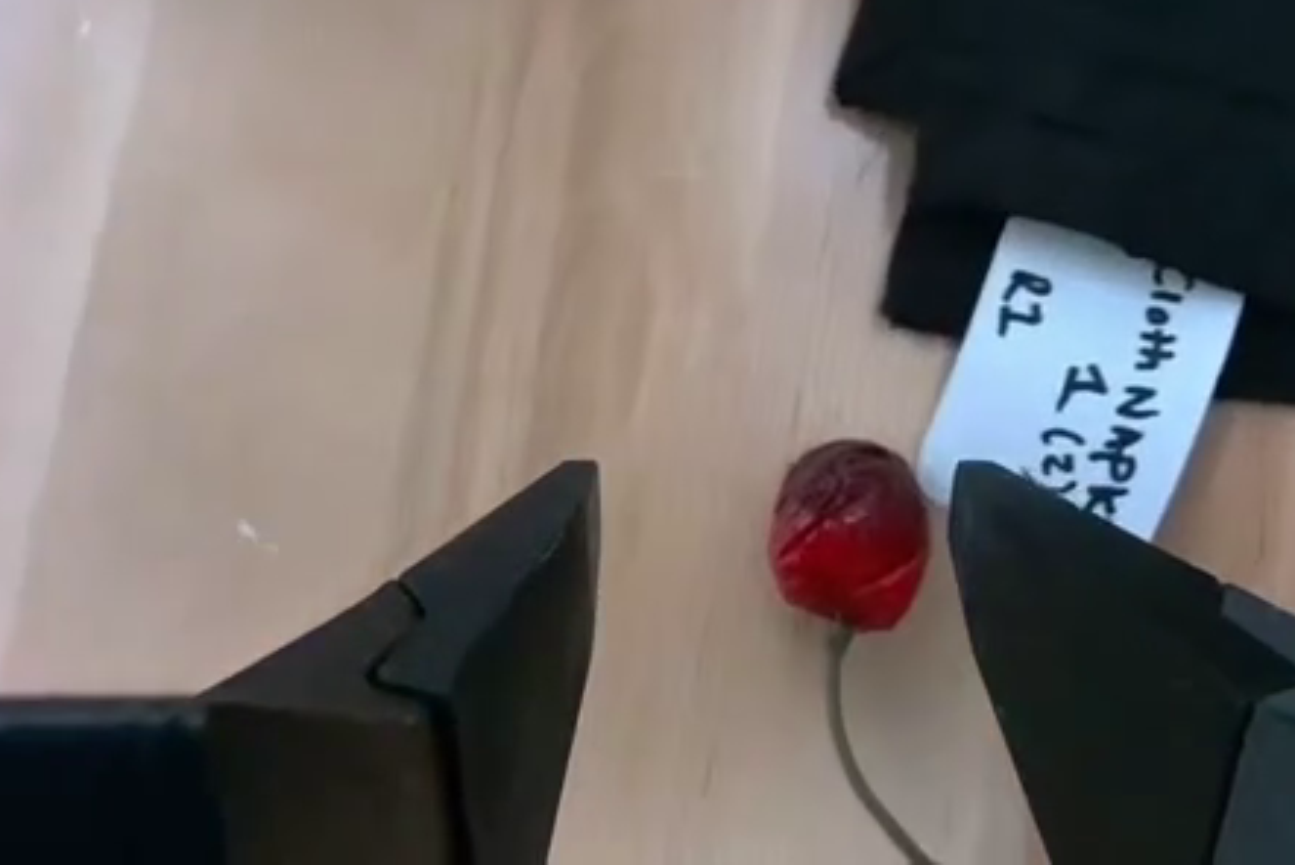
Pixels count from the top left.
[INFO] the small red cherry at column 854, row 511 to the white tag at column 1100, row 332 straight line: 2 in.
